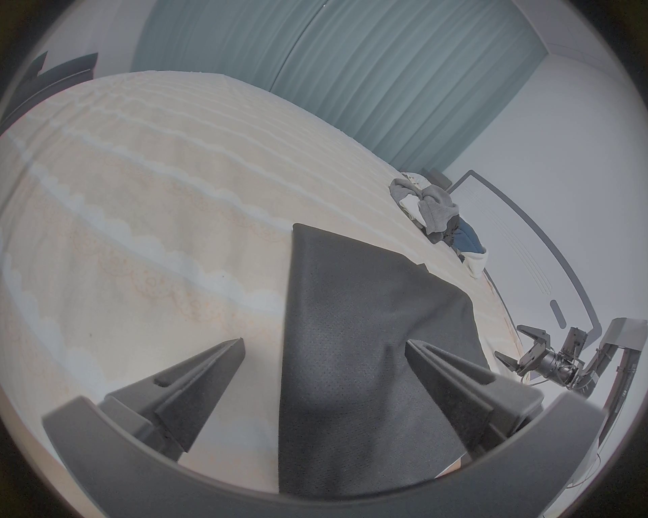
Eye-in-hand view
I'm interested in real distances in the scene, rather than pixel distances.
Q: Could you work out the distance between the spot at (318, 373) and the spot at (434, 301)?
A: ~17.7 cm
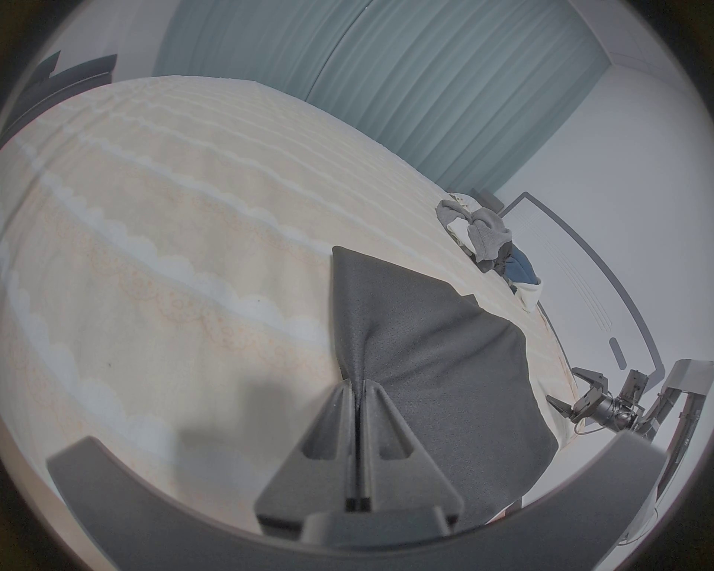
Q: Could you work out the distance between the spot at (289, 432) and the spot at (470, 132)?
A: ~182.2 cm
